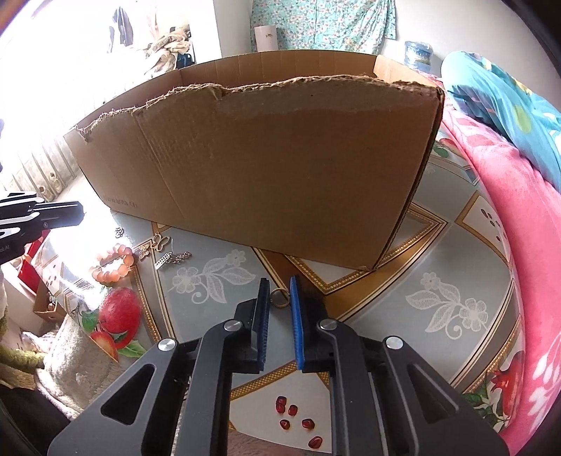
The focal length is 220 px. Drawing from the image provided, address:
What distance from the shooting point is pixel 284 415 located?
0.082 meters

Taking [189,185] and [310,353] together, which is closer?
[310,353]

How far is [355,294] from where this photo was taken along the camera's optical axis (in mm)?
123

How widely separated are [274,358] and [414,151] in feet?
0.389

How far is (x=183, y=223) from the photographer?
0.161m

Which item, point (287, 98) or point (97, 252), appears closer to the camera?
point (287, 98)

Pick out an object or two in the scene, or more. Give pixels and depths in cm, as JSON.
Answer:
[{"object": "cardboard box", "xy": [266, 158], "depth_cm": 8.8}]

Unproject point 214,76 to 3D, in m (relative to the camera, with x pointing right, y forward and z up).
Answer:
(-0.094, 0.251, 0.232)

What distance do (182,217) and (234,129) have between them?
97 mm

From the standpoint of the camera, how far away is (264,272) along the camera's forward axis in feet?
0.460

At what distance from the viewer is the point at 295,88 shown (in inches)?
2.37

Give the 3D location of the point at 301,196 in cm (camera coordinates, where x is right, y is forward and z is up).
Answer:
(1.1, 10.0, 1.7)

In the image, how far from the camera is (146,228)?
178 mm

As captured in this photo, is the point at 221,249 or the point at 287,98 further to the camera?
the point at 221,249

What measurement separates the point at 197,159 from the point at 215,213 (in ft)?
0.141

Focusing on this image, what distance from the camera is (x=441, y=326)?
0.089 m

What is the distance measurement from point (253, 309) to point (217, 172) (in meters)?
0.069

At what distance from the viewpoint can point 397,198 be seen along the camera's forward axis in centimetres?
8.2
